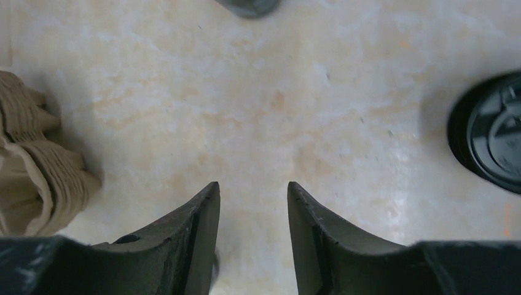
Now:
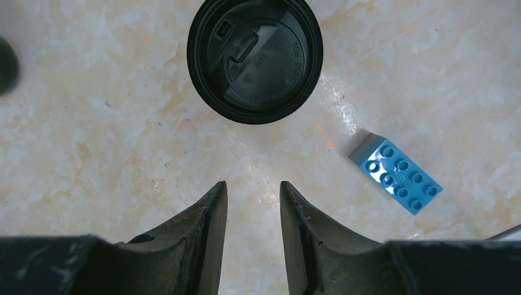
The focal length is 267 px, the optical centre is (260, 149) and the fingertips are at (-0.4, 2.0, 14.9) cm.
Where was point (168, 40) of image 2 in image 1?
[424, 57]
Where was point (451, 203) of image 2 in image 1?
out of view
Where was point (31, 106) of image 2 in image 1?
[261, 39]
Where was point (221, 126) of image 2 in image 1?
[415, 156]
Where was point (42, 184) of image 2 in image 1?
[223, 103]
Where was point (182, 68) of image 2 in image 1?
[418, 87]
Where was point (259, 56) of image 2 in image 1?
out of view
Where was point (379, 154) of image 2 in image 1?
out of view
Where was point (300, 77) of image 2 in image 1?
out of view
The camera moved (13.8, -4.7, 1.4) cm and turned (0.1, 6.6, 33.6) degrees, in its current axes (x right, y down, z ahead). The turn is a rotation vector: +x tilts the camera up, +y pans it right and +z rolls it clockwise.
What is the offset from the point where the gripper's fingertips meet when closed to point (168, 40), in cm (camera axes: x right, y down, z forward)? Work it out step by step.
Same point in image 1: (424, 57)
Lens distortion: small
With the camera's turn undone = (424, 57) rotated by (-0.1, -6.6, -33.6) degrees = (313, -2)
Parallax in x = 313 − 168 = 145 px
Pixels from centre = 313 − 260 = 53 px
Depth = (focal length × move right − pixels from centre × move ahead) / parallax = (267 × 13.8 − 53 × 1.4) / 145 = (3684.6 − 74.2) / 145 = 3610.4 / 145 = 24.9 cm
Right of the camera ≈ -8.7 cm
Down from the camera ≈ -10.3 cm
Offset = (right, down, depth) − fingertips = (-8.7, -10.3, 24.9) − (-0.4, 2.0, 14.9) = (-8.3, -12.3, 10.0) cm
Between the fingers? no
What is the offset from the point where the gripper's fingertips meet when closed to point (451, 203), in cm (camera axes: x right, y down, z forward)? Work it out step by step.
Same point in image 1: out of view, so can't triangulate
Depth ≈ 25.3 cm
Right of the camera ≈ 18.4 cm
Down from the camera ≈ 5.2 cm
Offset = (right, down, depth) − fingertips = (18.4, 5.2, 25.3) − (-0.4, 2.0, 14.9) = (18.8, 3.2, 10.4) cm
Between the fingers? no
